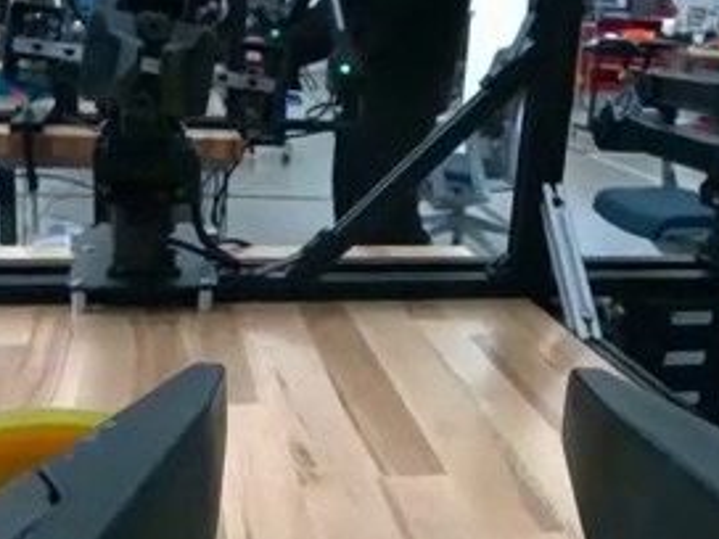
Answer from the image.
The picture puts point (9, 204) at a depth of two hundred fourteen centimetres.
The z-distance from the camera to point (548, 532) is forty-six centimetres.
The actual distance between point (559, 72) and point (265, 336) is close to thirty-five centimetres.
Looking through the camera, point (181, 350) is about sixty-six centimetres away.
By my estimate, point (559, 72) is seventy-seven centimetres from the camera.
